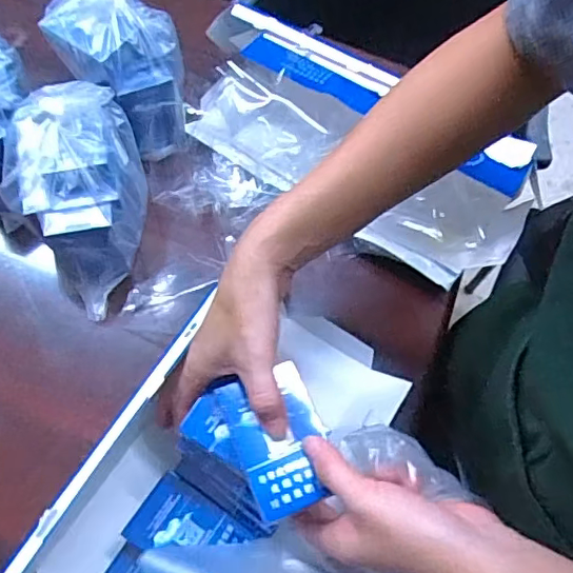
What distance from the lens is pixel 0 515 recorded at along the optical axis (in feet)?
1.586

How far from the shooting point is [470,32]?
1.234ft

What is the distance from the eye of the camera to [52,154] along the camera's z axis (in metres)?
0.494

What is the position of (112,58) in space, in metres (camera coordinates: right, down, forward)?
(-0.164, -0.215, 0.550)

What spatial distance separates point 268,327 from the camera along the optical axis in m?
0.369

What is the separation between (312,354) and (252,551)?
0.592 ft

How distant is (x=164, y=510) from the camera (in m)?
0.443

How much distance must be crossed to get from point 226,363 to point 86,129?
0.821 ft

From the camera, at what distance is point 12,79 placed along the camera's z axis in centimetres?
54.0

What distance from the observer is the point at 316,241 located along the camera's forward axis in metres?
0.390

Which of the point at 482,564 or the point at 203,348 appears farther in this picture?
the point at 203,348

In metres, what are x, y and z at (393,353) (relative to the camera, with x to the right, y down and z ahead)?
(0.099, 0.062, 0.553)

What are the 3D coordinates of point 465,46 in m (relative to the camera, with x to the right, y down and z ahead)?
(0.113, -0.151, 0.372)

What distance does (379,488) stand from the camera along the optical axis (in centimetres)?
33.5

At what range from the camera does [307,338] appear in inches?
21.65

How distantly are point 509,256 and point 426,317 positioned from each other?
96 mm

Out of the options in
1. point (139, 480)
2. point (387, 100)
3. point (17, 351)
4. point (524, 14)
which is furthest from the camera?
point (17, 351)

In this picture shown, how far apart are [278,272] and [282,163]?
24.2cm

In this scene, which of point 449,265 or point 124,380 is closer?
point 124,380

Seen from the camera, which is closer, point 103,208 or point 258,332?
point 258,332

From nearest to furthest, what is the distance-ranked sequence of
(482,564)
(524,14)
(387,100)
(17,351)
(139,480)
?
(482,564)
(524,14)
(387,100)
(139,480)
(17,351)

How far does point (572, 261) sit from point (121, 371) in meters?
0.371

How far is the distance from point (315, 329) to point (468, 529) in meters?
0.263
